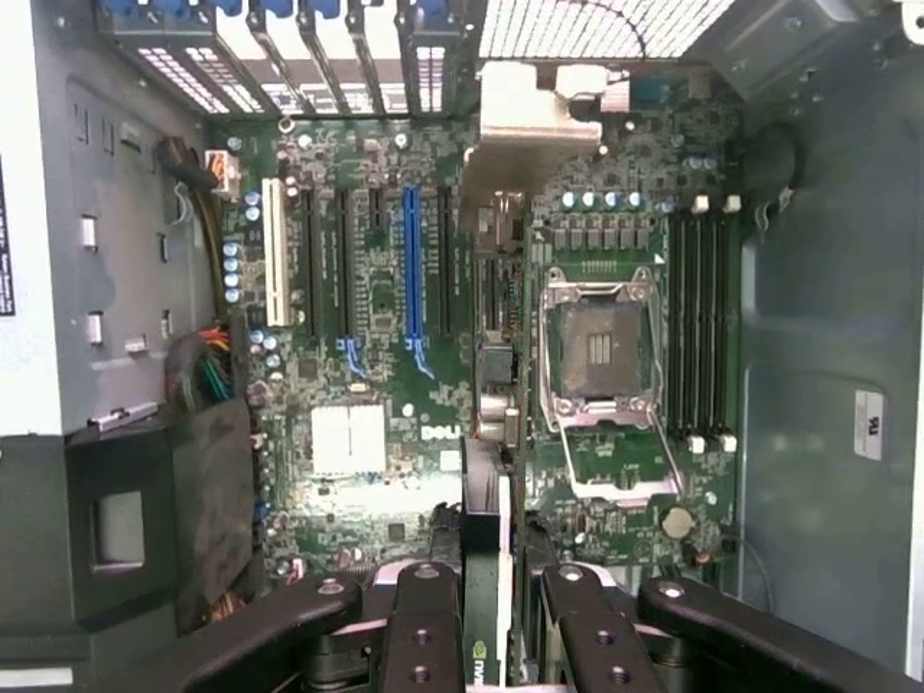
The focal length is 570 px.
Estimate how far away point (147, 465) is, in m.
0.23
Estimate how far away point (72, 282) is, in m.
0.21
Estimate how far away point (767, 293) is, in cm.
33.6
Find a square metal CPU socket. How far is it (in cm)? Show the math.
Location: (601, 332)
Opposite edges: (599, 398), (601, 304)
Size in the image = √((601 − 599)² + (398 − 304)²) = 94 px
Real size ≈ 5.9 cm
Depth = focal length × real size ÷ size in the image = 570 × 5.9 ÷ 94 = 35.8 cm
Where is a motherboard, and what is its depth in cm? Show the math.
Location: (357, 280)
Opposite edges: (250, 339), (736, 318)
Size in the image = √((736 − 250)² + (339 − 318)²) = 486 px
Real size ≈ 30.3 cm
Depth = focal length × real size ÷ size in the image = 570 × 30.3 ÷ 486 = 35.5 cm
